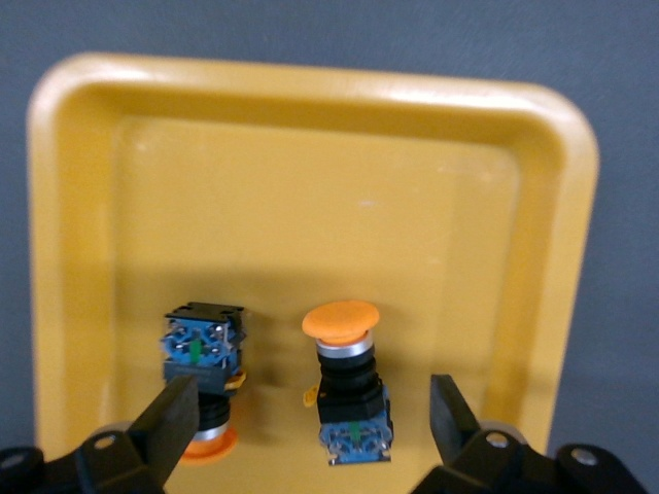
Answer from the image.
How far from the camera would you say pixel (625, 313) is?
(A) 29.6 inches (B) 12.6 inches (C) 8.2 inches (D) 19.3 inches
C
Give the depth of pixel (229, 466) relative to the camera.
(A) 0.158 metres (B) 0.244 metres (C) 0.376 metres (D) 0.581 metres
B
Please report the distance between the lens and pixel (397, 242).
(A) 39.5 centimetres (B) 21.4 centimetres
B
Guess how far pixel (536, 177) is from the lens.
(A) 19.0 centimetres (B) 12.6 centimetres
A
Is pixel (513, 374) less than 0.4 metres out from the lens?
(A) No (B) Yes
B
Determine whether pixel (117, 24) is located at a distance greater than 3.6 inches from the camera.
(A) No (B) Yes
B
